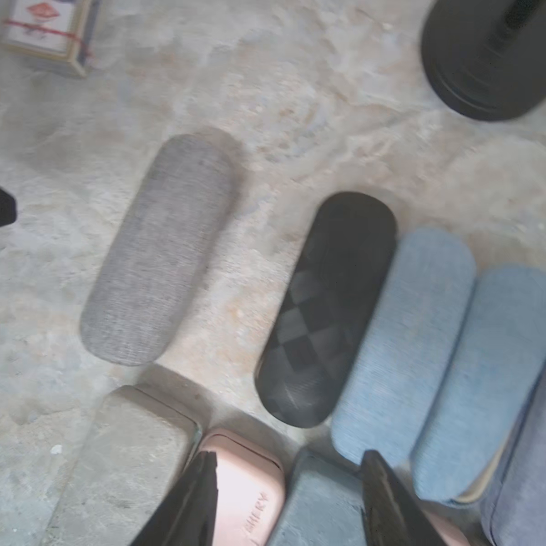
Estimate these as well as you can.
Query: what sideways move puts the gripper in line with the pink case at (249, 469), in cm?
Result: 2.6 cm left.
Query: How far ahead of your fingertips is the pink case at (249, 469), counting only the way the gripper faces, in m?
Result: 0.071 m.
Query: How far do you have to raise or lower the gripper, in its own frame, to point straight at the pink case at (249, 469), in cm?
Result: 10.6 cm down.
